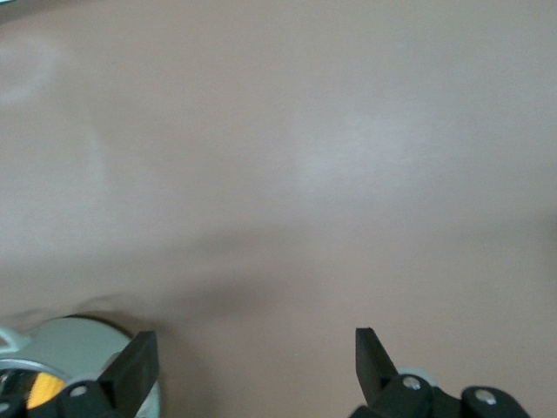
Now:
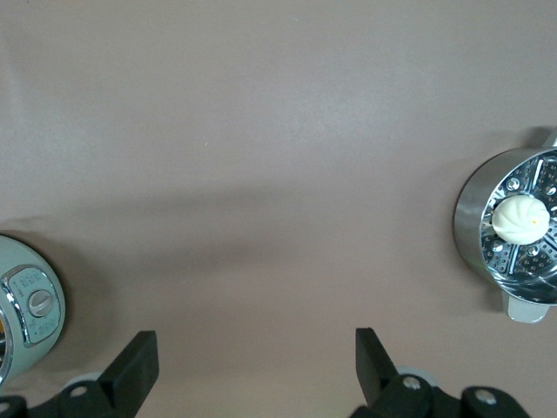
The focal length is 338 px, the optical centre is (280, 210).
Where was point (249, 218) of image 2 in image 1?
[367, 269]
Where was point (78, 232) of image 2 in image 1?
[169, 305]
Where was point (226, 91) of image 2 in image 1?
[331, 130]
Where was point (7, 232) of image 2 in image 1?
[89, 314]
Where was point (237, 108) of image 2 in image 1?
[344, 147]
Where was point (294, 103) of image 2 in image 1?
[408, 134]
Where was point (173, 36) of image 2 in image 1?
[268, 78]
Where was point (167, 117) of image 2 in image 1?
[266, 166]
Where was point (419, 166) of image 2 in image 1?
out of view
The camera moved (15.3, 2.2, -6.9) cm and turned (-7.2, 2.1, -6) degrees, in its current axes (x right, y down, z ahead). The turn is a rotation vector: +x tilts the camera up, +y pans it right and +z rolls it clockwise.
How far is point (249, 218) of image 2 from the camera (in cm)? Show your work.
Match in image 1: (367, 269)
Lens distortion: small
With the camera's turn undone = (367, 269) rotated by (7.2, -2.1, 6) degrees = (348, 234)
Parallax in x = 348 − 249 = 99 px
Pixels from centre = 348 − 280 = 68 px
Depth = (focal length × move right − pixels from centre × move ahead) / parallax = (338 × 15.3 − 68 × (-6.9)) / 99 = (5171.4 − (-469.2)) / 99 = 5640.6 / 99 = 57.0 cm
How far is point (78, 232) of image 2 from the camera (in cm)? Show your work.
Match in image 1: (169, 305)
Lens distortion: small
With the camera's turn undone = (169, 305) rotated by (7.2, -2.1, 6) degrees = (151, 249)
Parallax in x = 151 − 78 = 73 px
Pixels from centre = 151 − 280 = -129 px
Depth = (focal length × move right − pixels from centre × move ahead) / parallax = (338 × 15.3 − (-129) × (-6.9)) / 73 = (5171.4 − 890.1) / 73 = 4281.3 / 73 = 58.6 cm
